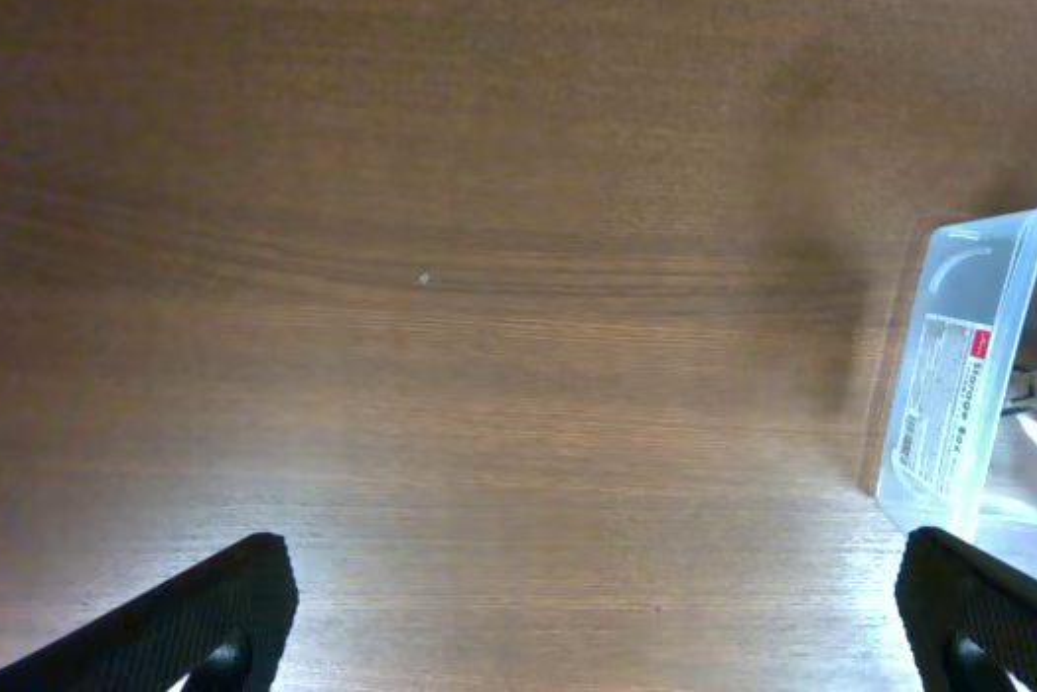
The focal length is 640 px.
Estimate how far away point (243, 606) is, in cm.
8.2
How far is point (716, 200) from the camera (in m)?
0.342
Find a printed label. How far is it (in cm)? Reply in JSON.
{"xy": [951, 349], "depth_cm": 29.5}
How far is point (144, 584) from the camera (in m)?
0.364
